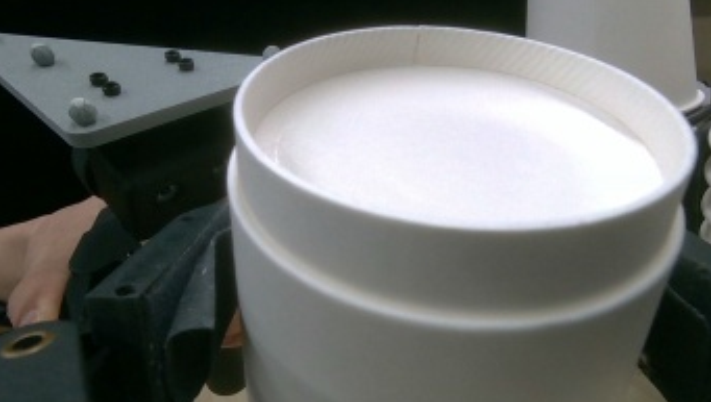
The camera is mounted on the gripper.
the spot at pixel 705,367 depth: 6.5 centimetres
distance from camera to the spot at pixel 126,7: 95.1 centimetres
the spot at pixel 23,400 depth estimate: 5.2 centimetres
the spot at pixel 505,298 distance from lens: 4.6 centimetres
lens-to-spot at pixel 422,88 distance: 7.5 centimetres
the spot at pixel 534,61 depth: 7.6 centimetres
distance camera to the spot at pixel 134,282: 6.5 centimetres
